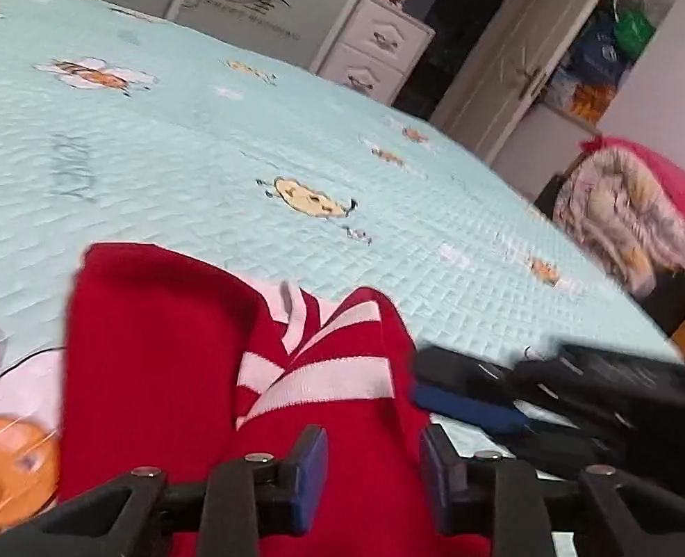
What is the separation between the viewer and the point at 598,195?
5.300 ft

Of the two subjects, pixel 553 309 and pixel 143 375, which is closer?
pixel 143 375

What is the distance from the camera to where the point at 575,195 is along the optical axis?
1.686 meters

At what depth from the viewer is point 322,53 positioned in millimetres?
2161

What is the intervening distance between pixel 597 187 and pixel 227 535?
183.7cm

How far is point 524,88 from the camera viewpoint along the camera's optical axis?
2548mm

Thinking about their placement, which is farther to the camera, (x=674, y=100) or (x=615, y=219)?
(x=674, y=100)

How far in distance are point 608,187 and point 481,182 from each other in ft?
2.355

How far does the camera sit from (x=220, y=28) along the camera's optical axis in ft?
6.384

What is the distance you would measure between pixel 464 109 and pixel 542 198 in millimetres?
1436

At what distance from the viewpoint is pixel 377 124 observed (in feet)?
3.765

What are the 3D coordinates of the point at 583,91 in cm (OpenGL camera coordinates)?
(131.9, 106.3, -252.1)

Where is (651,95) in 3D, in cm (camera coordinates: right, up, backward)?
(154.6, 96.3, -217.5)

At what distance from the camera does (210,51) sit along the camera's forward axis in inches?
40.19

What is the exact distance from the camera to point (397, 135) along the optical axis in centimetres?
115.9

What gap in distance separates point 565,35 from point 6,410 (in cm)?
290.4

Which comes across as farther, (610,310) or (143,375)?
(610,310)
